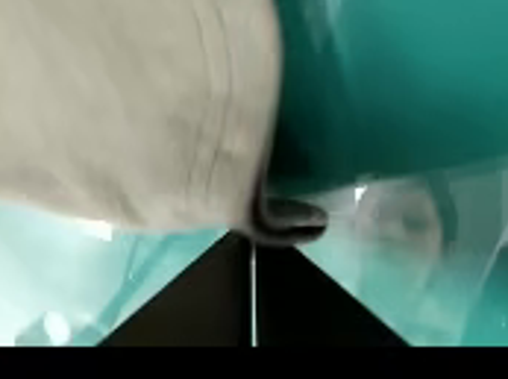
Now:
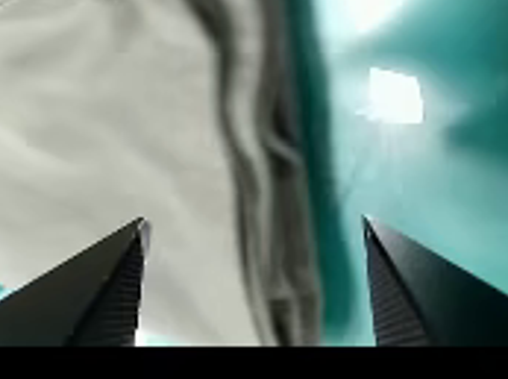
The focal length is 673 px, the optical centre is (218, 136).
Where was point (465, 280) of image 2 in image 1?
on the gripper
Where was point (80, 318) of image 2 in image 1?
on the gripper
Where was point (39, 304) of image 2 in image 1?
on the gripper
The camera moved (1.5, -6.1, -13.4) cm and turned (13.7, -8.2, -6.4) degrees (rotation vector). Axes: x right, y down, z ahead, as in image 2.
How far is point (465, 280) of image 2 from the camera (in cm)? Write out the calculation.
Match in image 1: it moves with the camera, so can't triangulate
Depth by eye ≈ 12.5 cm
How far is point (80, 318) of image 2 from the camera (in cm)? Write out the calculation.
Match in image 1: it moves with the camera, so can't triangulate
Depth by eye ≈ 12.0 cm
